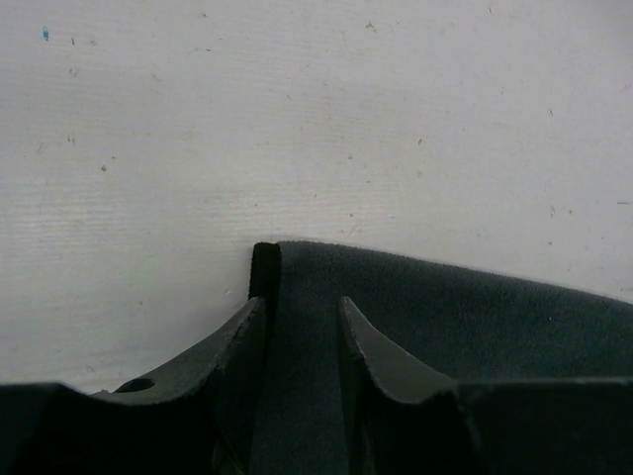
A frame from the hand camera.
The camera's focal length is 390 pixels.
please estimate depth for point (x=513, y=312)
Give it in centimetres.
21.2 centimetres
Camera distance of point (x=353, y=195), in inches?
8.1 inches
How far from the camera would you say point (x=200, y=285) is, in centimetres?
18.0 centimetres
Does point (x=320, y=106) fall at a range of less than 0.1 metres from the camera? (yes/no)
no
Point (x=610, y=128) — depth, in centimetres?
26.3 centimetres
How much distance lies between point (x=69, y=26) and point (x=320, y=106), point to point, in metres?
0.120 metres
